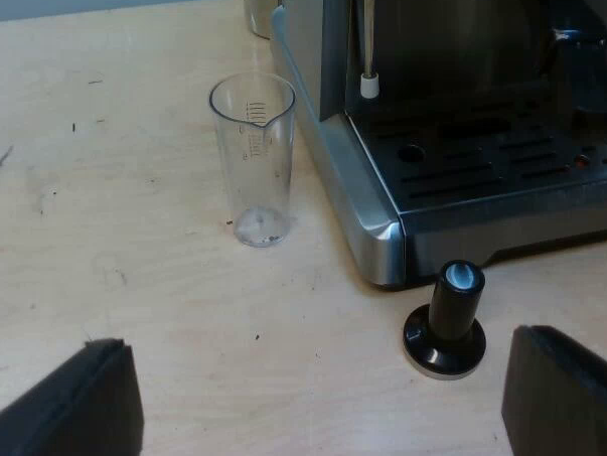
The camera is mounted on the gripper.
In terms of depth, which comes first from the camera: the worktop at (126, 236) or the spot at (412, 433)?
The spot at (412, 433)
